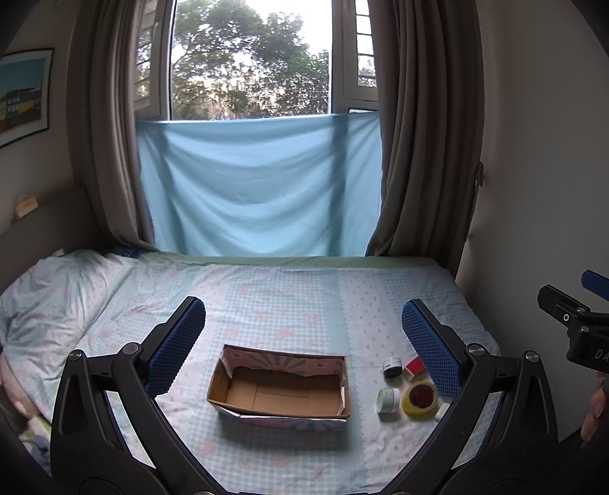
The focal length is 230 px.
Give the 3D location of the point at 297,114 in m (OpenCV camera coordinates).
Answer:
(-0.030, -0.563, 1.014)

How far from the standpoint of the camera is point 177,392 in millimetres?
464

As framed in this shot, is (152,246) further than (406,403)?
Yes

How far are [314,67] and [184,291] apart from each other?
1.148 meters

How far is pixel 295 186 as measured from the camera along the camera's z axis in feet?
3.702

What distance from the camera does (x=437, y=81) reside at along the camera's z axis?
2.217 feet

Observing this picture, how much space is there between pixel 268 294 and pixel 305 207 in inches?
19.85

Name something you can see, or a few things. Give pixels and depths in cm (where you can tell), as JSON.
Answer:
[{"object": "pillow", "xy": [50, 297]}, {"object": "blue cloth", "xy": [259, 190], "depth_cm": 114.0}]

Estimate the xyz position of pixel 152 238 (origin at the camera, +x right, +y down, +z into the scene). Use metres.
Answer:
(-0.914, 0.034, 1.194)

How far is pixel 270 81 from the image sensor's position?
3.085 ft

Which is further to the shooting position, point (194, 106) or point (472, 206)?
point (194, 106)

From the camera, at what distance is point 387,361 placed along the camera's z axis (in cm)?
54.0

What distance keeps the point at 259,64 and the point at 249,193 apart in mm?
661

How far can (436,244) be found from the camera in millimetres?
1048

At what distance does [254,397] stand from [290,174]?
940 millimetres

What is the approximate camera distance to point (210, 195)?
45.31 inches

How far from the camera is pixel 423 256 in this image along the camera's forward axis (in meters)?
1.067

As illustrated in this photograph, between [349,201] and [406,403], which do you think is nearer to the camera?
[406,403]
